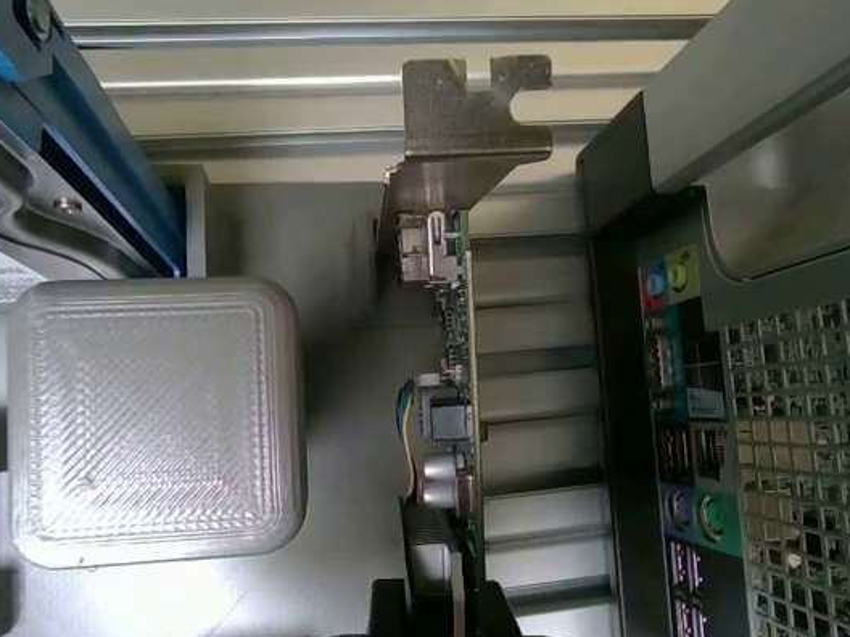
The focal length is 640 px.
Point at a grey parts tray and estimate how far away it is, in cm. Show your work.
Position in the image: (156, 406)
Opposite edges: (8, 427), (301, 414)
Size in the image = √((301 − 8)² + (427 − 414)²) = 293 px
Actual size ≈ 2.8 cm
Depth = focal length × actual size ÷ size in the image = 640 × 2.8 ÷ 293 = 6.1 cm
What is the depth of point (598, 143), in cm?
19.8
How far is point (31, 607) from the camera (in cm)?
18.5
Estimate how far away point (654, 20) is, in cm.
23.6
